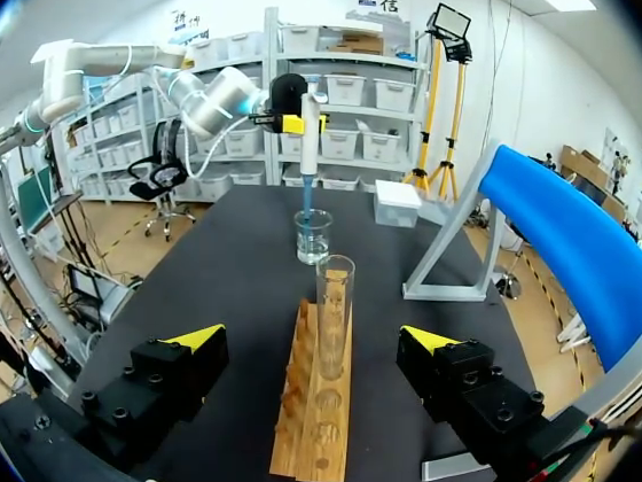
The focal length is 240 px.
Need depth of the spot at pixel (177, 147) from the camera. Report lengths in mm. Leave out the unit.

1743

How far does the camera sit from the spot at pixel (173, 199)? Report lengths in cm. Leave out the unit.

218.7

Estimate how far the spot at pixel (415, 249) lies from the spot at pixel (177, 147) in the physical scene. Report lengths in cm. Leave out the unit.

210.3

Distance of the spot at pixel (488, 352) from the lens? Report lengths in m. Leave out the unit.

0.065

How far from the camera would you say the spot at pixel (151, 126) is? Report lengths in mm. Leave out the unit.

1835

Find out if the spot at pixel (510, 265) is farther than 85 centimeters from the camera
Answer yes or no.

yes

